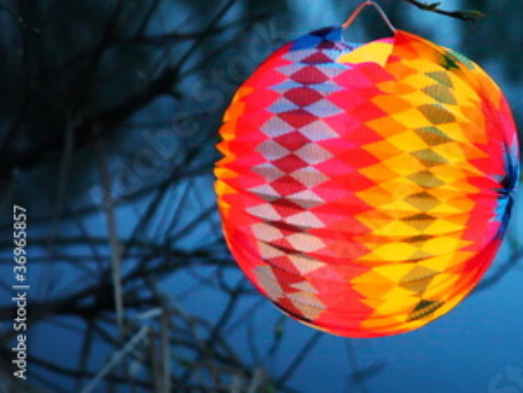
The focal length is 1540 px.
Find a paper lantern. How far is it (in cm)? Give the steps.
Location: (368, 179)
Opposite edges: (305, 321), (426, 40)
Apparent size = √((426 - 305)² + (321 - 40)²) = 306 px
Actual size ≈ 23.6 cm
Distance = focal length × actual size / apparent size = 1540 × 23.6 / 306 = 118.8 cm
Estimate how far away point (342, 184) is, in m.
1.17
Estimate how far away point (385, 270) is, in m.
1.20
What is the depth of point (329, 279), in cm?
120.4
